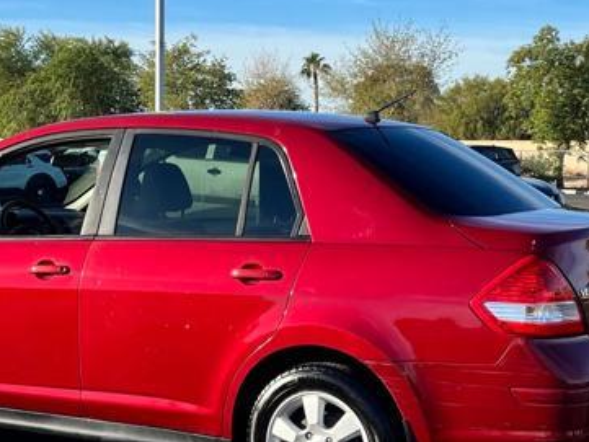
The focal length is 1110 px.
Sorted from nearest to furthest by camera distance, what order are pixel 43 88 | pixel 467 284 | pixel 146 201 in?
pixel 467 284 → pixel 146 201 → pixel 43 88

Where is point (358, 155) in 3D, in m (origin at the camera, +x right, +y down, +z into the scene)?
(0.26, -0.27, 4.61)

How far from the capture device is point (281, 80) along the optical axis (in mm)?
57789

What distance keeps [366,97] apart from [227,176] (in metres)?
45.2

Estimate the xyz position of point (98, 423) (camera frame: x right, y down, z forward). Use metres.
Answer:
(-0.87, 0.90, 4.88)

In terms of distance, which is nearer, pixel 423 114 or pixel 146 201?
pixel 146 201

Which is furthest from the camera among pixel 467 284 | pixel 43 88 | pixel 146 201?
pixel 43 88

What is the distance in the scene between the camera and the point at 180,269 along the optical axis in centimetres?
464

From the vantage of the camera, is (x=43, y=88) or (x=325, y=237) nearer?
(x=325, y=237)

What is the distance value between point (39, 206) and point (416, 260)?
7.24ft

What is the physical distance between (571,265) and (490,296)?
356 mm

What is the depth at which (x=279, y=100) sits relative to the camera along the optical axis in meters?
56.8

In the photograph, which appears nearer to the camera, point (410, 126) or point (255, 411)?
point (255, 411)

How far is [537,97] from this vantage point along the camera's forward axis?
4677 cm

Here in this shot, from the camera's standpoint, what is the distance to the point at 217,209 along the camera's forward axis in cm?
474

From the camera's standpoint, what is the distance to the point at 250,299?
4.47 metres

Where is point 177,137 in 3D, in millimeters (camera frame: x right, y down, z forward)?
(-528, -375, 4960)

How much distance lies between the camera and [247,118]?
4.90 metres

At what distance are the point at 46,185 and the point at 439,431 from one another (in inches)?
104

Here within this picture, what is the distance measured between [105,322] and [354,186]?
124cm

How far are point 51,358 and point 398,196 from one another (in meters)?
1.74

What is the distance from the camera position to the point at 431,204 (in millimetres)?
4440

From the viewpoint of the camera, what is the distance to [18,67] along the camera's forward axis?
60191 millimetres
